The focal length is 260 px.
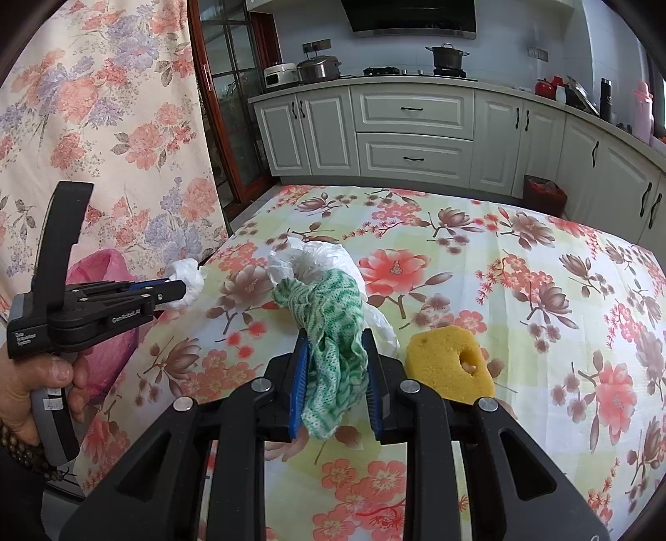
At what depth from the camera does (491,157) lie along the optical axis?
1.206m

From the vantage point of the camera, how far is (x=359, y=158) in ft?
5.230

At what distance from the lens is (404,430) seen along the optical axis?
62 millimetres

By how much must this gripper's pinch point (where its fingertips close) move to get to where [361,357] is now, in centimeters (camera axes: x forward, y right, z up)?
(-2.3, 1.0, 0.1)

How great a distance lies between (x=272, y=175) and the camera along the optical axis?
1.973 meters

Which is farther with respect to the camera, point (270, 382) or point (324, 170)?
point (324, 170)

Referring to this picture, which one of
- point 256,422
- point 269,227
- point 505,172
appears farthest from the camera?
point 505,172

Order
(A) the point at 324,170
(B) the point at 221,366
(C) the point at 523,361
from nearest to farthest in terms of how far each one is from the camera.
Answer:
1. (C) the point at 523,361
2. (B) the point at 221,366
3. (A) the point at 324,170

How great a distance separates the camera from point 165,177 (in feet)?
1.633

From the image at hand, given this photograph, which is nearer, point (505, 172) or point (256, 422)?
point (256, 422)

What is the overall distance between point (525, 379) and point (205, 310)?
334mm

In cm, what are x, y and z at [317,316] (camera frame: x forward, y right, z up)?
(11.9, -0.8, -1.9)

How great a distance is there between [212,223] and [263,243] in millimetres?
424

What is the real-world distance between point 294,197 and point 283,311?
252mm

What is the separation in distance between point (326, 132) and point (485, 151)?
3.394ft

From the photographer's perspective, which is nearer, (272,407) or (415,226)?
(272,407)

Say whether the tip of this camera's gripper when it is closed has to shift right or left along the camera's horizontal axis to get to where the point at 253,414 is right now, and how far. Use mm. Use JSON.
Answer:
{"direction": "left", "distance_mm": 24}

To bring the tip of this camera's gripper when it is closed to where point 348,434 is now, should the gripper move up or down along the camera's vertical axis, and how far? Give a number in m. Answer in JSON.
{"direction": "down", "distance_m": 0.079}

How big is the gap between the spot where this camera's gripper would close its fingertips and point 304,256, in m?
0.102

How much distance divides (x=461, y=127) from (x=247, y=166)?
166.0 cm

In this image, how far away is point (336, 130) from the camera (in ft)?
4.926

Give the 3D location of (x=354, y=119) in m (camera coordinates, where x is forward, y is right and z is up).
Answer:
(1.405, 0.123, 0.982)

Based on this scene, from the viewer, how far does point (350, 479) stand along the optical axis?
0.441 feet

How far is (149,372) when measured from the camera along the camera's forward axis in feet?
0.705

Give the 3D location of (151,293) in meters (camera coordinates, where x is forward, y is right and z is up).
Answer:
(0.165, -0.145, -0.014)

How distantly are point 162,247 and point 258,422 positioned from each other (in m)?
0.623

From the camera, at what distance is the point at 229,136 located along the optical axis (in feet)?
5.680
